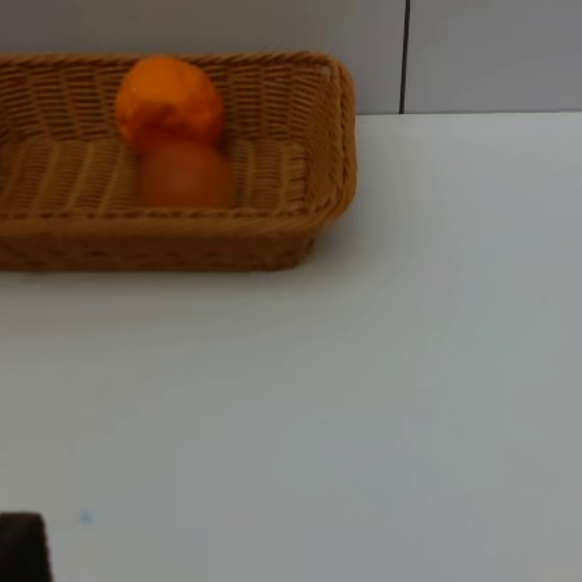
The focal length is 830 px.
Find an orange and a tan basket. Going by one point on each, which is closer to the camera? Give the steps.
Orange: pixel (168, 99), depth ≈ 55.9 cm
Tan basket: pixel (15, 175), depth ≈ 62.0 cm
Comparison: 55.9 < 62.0
Closer: orange
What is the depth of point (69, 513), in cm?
43.1
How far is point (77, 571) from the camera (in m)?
0.41
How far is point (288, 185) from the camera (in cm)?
60.2
